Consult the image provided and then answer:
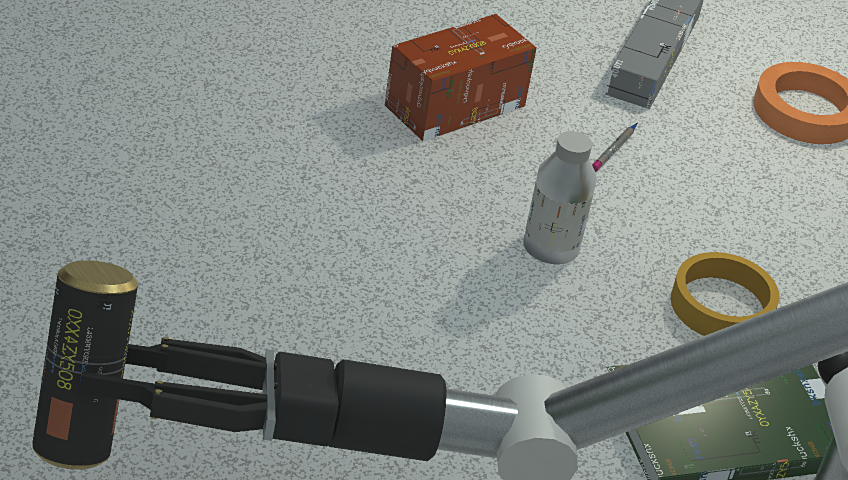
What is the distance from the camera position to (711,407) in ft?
4.539

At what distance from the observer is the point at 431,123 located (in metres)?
1.628

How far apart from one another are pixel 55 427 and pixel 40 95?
1.843ft

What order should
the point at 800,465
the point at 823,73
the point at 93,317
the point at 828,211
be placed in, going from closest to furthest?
the point at 93,317 → the point at 800,465 → the point at 828,211 → the point at 823,73

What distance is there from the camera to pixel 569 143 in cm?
146.4

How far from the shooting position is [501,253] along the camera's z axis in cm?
152.7

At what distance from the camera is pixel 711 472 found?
52.37 inches

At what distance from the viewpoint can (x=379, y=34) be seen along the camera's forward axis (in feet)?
5.801

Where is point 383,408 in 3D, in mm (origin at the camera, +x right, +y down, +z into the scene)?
(-27, 114, 1150)

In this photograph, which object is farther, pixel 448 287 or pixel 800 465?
pixel 448 287

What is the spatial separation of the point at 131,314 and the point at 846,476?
0.515 meters

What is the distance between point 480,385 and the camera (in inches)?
55.00

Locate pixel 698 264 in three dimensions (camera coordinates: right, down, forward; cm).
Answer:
(24.5, 2.2, 151.8)

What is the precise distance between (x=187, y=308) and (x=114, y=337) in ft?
0.981

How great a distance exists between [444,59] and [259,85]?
0.624 ft

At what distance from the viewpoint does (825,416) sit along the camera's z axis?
1392 millimetres
